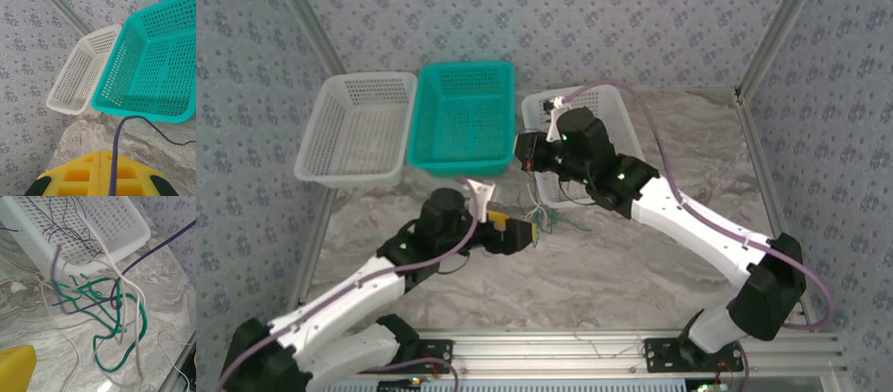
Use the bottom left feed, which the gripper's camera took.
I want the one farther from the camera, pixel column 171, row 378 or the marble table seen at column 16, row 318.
Pixel column 171, row 378 is the farther one.

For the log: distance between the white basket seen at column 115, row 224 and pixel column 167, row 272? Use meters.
Roughly 0.266 meters.

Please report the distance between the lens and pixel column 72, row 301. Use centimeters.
Estimated at 29.4 centimeters.

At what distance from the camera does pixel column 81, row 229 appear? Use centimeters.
I'd estimate 37.6 centimeters.

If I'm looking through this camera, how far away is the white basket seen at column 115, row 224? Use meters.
Maybe 0.376 meters.

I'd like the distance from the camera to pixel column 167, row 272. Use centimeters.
I'd say 53.2 centimeters.

